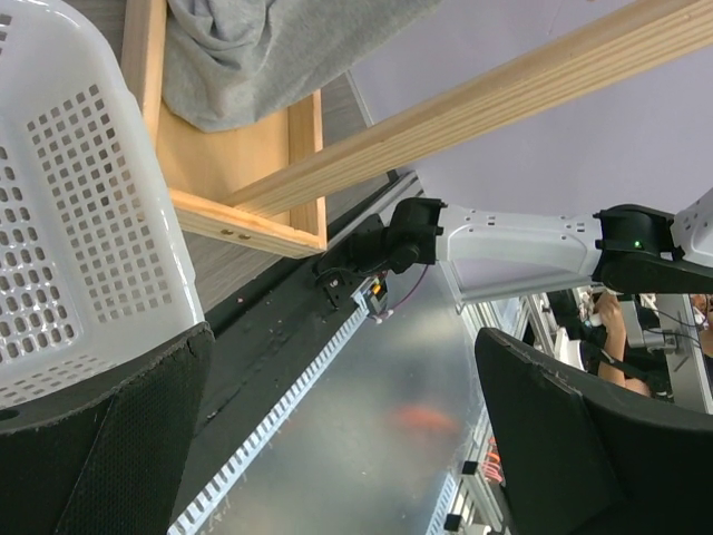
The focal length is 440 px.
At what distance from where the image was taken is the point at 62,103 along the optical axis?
12.20 inches

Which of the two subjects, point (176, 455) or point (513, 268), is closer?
point (176, 455)

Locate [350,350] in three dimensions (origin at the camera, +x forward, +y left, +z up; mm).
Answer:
(619, 10, -114)

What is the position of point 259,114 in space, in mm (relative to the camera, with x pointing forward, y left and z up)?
(513, 116, 183)

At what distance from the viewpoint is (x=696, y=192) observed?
0.699 metres

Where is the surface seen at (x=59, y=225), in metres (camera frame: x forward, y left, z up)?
(0.334, 0.230, 0.034)

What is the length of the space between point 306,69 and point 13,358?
1.293 feet

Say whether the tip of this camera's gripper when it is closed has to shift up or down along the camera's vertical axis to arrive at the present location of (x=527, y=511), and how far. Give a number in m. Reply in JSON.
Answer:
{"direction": "down", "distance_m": 0.041}

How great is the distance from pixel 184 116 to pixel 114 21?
0.106 meters

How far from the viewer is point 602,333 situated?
1.511 metres

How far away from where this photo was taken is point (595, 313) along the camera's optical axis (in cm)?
157.1

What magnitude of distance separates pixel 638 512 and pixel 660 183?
2.670ft

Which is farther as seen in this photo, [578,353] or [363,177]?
[578,353]

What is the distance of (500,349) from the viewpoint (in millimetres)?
123

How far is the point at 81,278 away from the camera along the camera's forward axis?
339 mm

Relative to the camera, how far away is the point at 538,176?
80.2 cm

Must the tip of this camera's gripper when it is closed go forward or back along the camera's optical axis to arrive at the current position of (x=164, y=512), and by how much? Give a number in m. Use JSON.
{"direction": "back", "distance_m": 0.041}

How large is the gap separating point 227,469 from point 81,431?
40.0 centimetres

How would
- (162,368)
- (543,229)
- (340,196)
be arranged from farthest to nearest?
(340,196) > (543,229) > (162,368)

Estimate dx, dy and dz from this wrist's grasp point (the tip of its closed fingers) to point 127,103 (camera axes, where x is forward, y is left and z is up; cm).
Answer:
(15.4, 15.8, 13.5)

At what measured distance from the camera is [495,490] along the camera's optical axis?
85.3cm

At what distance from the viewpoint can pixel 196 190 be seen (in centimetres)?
45.9

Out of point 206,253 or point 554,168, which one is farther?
point 554,168

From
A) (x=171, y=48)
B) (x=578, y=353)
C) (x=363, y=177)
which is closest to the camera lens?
(x=363, y=177)

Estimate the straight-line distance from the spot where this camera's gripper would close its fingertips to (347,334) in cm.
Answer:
47.5

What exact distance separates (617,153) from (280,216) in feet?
1.890

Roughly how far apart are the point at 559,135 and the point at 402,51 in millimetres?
321
